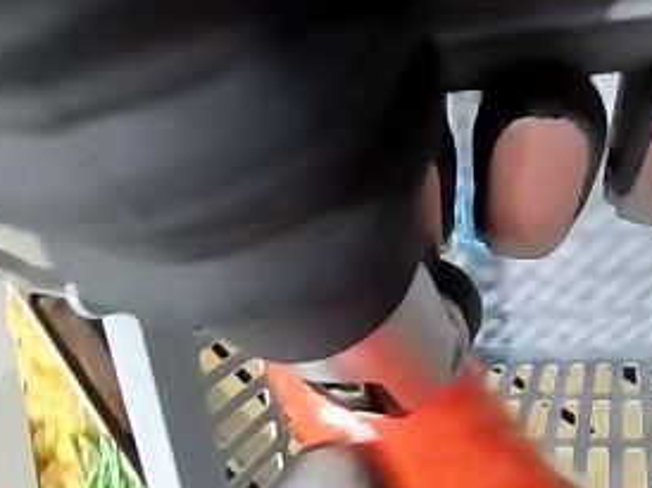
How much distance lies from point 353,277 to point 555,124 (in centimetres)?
3.3

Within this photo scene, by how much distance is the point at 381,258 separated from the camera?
0.078m

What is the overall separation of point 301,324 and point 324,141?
30 mm

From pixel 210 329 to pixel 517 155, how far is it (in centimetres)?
4.5

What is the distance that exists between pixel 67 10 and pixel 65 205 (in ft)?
0.065

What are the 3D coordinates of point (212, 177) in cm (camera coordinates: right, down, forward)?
(-0.9, -0.5, 5.7)

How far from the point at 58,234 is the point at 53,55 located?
0.023 meters

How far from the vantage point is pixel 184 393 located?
0.314 meters

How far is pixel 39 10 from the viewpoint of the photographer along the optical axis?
0.047 m

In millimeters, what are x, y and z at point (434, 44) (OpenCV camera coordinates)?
(11, -19, 71)

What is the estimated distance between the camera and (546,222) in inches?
4.06

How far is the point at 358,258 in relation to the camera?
75 millimetres

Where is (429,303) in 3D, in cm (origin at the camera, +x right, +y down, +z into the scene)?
(1.5, 0.8, 9.9)

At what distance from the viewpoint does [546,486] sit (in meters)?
0.153

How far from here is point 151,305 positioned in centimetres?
8.0

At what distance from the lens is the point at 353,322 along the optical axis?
8.6 cm

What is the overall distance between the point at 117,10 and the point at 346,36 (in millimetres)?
17

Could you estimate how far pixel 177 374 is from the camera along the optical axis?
0.309m
